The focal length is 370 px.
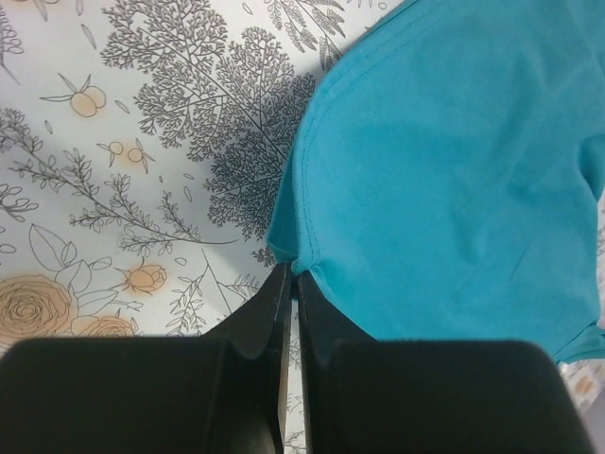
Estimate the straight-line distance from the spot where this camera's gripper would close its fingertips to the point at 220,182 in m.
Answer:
0.084

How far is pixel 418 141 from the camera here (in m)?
0.266

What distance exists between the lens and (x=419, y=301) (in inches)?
12.73

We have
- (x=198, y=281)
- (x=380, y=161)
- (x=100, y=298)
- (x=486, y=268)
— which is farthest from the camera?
(x=486, y=268)

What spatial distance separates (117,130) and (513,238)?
35.5 centimetres

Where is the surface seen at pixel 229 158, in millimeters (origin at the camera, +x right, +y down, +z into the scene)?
(-37, -40, 206)

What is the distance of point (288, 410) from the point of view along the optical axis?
113 millimetres

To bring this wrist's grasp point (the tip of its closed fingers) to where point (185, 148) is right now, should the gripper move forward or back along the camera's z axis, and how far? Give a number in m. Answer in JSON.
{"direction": "forward", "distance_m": 0.044}

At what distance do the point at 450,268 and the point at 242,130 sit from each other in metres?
0.226

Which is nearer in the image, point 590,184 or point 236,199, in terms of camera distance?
point 236,199

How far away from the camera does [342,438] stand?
0.032 meters

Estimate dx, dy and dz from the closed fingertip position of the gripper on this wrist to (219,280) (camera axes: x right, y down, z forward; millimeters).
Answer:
(-45, 12, 77)

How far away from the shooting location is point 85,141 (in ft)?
0.560

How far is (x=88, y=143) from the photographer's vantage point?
17.1 cm

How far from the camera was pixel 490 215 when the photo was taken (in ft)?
1.082

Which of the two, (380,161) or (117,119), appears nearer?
(117,119)

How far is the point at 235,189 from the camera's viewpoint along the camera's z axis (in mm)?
214

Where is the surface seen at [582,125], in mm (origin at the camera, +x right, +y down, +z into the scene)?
(263, -96, 335)

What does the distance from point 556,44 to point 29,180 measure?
37.5 cm

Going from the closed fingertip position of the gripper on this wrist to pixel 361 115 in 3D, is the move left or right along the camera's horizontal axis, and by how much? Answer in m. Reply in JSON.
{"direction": "right", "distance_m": 0.044}

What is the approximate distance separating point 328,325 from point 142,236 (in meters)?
0.143

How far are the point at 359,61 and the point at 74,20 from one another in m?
0.151

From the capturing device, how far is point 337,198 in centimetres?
24.9

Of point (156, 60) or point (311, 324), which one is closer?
point (311, 324)

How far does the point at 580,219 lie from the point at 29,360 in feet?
1.610

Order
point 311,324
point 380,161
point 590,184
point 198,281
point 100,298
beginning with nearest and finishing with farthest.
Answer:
point 311,324, point 100,298, point 198,281, point 380,161, point 590,184

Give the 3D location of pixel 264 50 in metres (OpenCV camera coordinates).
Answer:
(-0.016, -0.096, 0.197)
